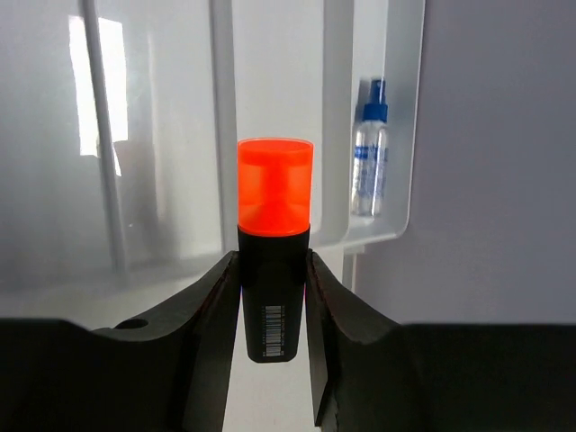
> How far is it from the point at [137, 29] over to the orange-and-black marker located at [274, 245]?
A: 46 mm
B: 23 mm
C: 186 mm
D: 92 mm
C
> Between the orange-and-black marker located at [274, 245] and the point at [27, 126], which is at greater depth?
A: the orange-and-black marker located at [274, 245]
B: the point at [27, 126]
B
> Estimate depth: the point at [199, 117].
A: 146 mm
B: 255 mm
B
> Please report the distance between the lens and the point at [383, 209].
A: 349 mm
B: 1309 mm
C: 842 mm
D: 542 mm
A
> How far is the point at [137, 29] from where the picture was taken?
A: 438 mm
B: 113 mm
C: 222 mm
D: 861 mm
C
